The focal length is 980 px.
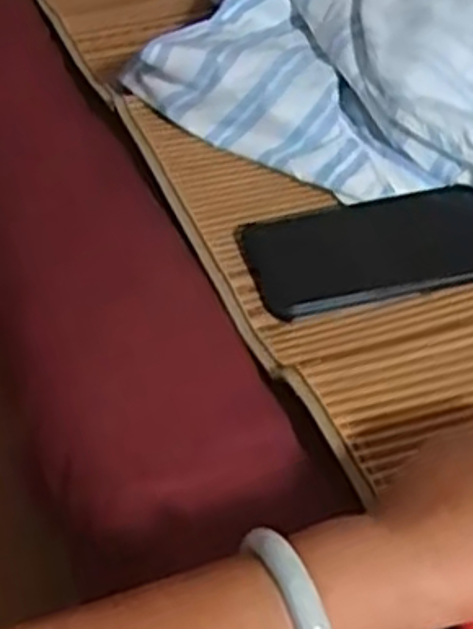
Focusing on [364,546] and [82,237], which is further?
[82,237]

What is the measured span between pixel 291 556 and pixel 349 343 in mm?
200

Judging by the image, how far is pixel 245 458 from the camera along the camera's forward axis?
1.737ft

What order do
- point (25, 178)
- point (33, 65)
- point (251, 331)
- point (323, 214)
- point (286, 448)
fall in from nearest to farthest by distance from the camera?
point (286, 448) < point (251, 331) < point (323, 214) < point (25, 178) < point (33, 65)

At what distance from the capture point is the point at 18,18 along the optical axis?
88.9 cm

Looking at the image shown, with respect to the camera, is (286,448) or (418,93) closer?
(286,448)

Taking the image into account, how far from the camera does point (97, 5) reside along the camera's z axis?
2.886 ft

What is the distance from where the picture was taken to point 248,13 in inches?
30.28

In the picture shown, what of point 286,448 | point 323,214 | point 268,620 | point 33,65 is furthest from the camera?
point 33,65

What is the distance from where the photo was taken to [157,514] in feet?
1.720

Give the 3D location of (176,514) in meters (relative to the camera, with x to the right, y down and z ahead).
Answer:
(-0.032, 0.103, 0.523)

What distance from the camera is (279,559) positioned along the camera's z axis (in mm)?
407

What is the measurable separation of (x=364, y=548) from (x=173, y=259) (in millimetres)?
275

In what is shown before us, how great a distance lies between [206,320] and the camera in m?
0.610

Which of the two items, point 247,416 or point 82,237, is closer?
point 247,416

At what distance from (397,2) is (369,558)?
46.1 cm

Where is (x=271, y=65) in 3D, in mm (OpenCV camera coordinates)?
(25, -178, 694)

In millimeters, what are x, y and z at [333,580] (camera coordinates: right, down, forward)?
(37, 105, 411)

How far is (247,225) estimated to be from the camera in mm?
651

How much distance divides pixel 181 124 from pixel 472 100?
8.00 inches

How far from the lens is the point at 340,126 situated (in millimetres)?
695

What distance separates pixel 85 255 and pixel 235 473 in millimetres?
225

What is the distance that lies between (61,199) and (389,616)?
42.5cm
